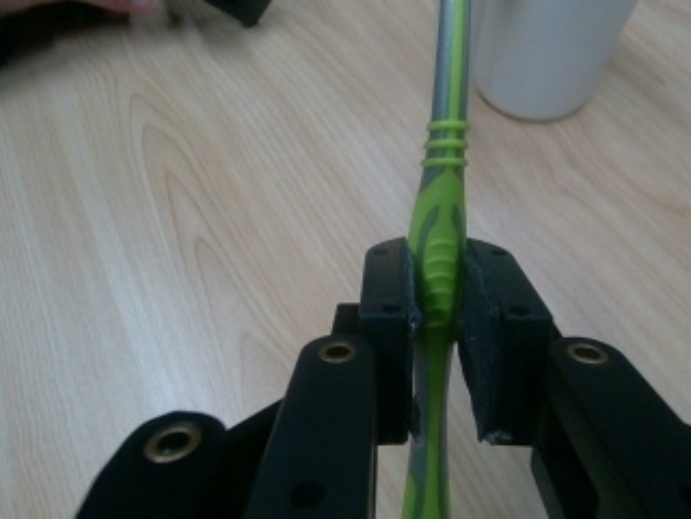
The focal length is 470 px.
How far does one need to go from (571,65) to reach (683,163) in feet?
0.28

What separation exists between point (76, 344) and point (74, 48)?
0.21 metres

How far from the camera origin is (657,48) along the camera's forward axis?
0.924ft

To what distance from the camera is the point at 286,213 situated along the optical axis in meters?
0.25

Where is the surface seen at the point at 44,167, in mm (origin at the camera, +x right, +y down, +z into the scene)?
(-167, -51, 276)

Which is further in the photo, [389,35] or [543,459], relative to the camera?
[389,35]

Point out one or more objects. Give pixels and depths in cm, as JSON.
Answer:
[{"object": "slim green-and-grey plastic toothbrush", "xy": [439, 232], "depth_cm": 9.4}]

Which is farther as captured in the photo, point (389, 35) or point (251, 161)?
point (389, 35)

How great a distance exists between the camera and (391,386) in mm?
78

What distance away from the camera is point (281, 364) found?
21.2cm

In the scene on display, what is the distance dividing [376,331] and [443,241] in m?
0.03

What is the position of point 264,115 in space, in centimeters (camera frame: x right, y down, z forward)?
(-4.7, -8.5, 28.2)

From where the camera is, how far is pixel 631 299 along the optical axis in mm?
209

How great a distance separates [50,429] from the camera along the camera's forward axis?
8.21 inches

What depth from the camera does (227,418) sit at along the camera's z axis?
203mm

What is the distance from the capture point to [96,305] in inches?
9.20

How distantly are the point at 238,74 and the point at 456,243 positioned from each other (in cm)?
25.0

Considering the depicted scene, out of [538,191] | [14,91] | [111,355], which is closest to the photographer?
[111,355]
